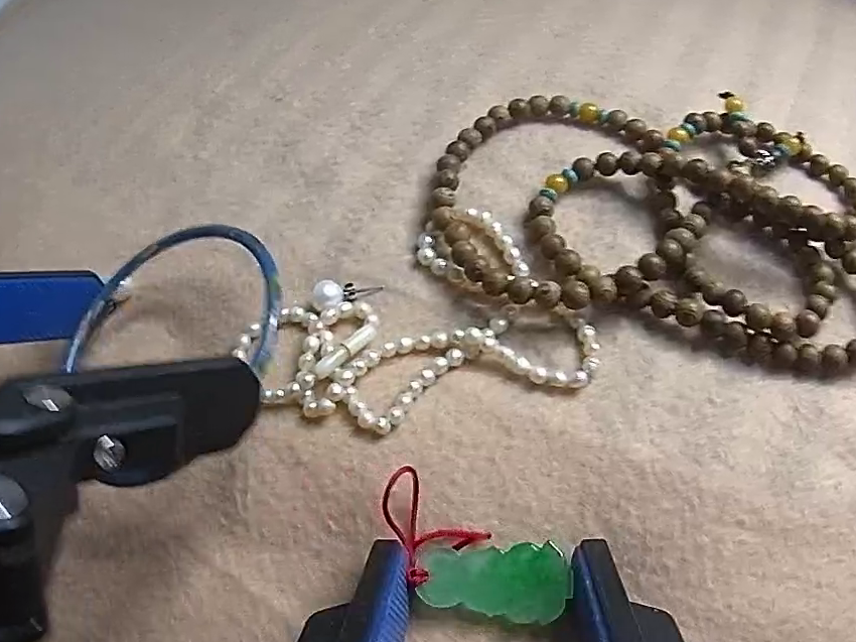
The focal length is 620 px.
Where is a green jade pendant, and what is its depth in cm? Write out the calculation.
Pixel: (522, 585)
Edges: (493, 547), (493, 617)
Apparent size = 617 - 547 = 70 px
Physical size ≈ 1.4 cm
Depth = focal length * physical size / apparent size = 620 * 1.4 / 70 = 12.4 cm
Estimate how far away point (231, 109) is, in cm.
19.2
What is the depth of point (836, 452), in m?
0.125
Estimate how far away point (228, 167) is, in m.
0.180
